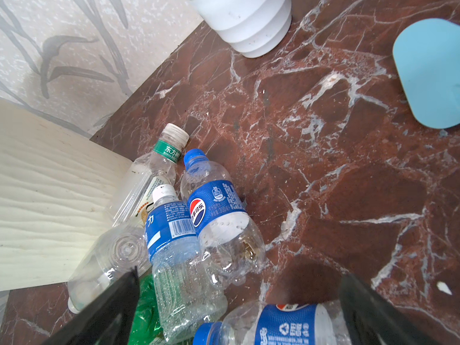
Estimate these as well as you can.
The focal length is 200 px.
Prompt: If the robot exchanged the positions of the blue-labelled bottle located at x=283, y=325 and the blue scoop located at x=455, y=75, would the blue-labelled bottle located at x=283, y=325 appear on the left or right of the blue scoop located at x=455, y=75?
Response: right

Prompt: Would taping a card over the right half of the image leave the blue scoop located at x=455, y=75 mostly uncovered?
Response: no

